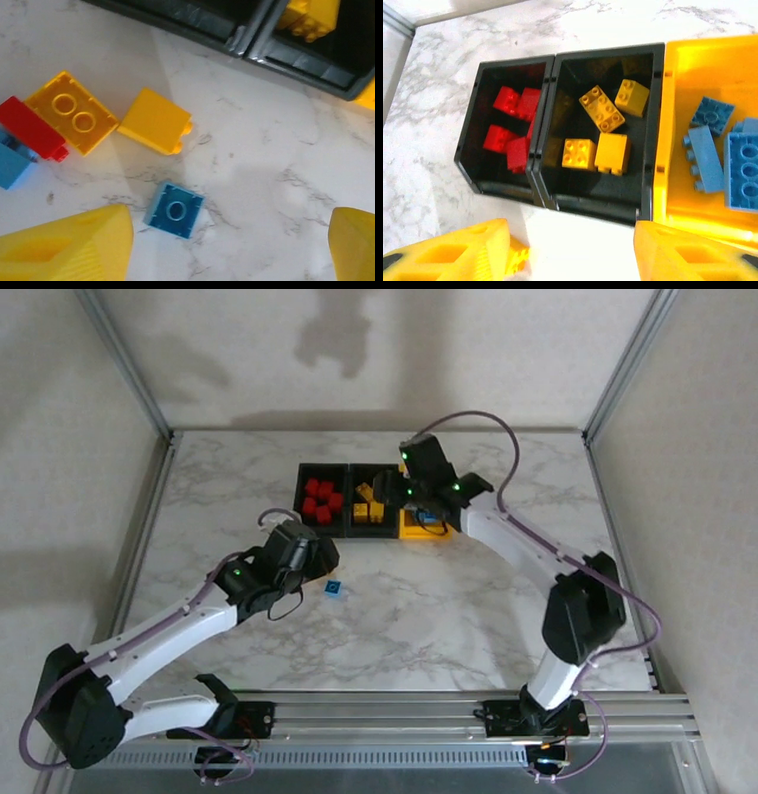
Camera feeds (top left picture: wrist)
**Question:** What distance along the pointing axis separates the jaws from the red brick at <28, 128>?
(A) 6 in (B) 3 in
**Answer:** (B)

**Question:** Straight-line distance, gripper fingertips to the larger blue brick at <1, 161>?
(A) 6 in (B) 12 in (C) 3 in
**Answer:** (A)

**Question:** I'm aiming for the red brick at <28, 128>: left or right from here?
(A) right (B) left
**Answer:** (B)

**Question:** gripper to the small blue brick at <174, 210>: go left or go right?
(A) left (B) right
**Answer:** (A)

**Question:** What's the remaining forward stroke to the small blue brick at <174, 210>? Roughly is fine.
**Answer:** 3 in.

